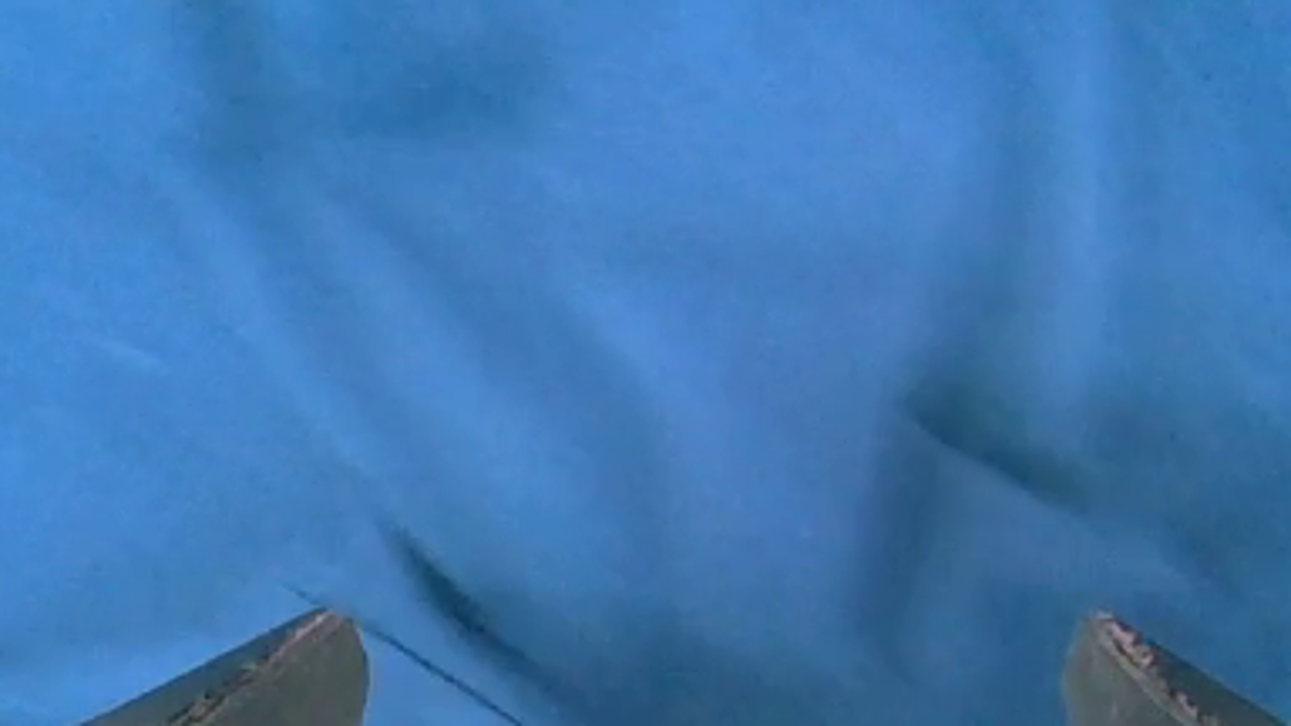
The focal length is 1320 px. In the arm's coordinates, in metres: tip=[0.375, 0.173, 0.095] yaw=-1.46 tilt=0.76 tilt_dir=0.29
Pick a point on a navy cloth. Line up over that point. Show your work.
Navy cloth: pixel (711, 199)
Spot straight below the gripper: (808, 534)
Offset right in the picture ≈ -0.017 m
Offset up in the picture ≈ 0.057 m
Picture right, in the arm's axes = (cos(yaw), sin(yaw)) = (cos(-1.46), sin(-1.46)) = (0.111, -0.994)
Picture up, in the arm's axes = (-sin(yaw), cos(yaw)) = (0.994, 0.111)
Move = offset right × picture right + offset up × picture up = -0.017 × (0.111, -0.994) + 0.057 × (0.994, 0.111) = (0.055, 0.023) m
New position = tip + move = (0.375, 0.173) + (0.055, 0.023) = (0.430, 0.196) m
Distance to move = √(0.055² + 0.023²) = 0.060 m
Lined up before the move (within 0.02 m)? 0.060 ≥ 0.02, so no
